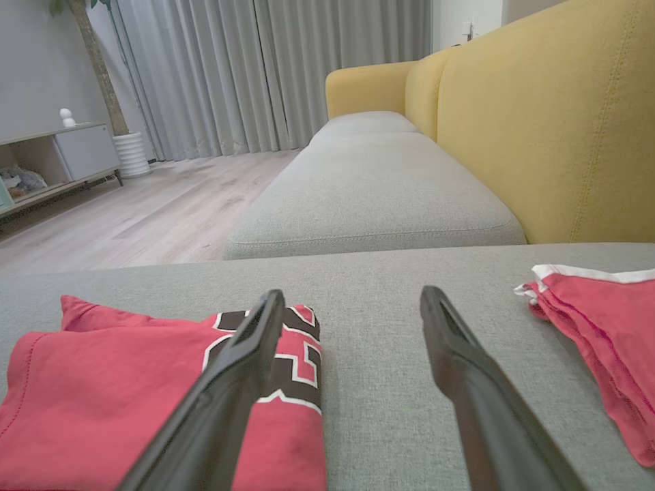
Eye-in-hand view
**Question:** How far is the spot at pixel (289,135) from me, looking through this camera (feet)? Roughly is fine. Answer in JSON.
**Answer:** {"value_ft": 12}

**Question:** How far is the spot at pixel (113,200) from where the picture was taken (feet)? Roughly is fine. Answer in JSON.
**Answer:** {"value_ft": 8}

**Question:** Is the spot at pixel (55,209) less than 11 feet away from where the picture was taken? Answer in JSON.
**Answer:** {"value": true}

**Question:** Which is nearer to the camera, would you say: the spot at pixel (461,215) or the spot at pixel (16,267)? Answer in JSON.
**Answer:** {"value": "spot at pixel (461,215)"}

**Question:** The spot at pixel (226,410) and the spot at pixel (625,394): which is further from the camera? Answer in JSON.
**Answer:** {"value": "spot at pixel (625,394)"}

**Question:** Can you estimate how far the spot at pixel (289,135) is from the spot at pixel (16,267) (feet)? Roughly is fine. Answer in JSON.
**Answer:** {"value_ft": 9}

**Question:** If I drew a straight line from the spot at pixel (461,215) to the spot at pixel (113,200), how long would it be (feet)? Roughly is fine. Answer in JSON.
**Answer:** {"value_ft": 8}

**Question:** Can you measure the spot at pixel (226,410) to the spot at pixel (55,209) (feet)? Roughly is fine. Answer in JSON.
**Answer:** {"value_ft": 10}

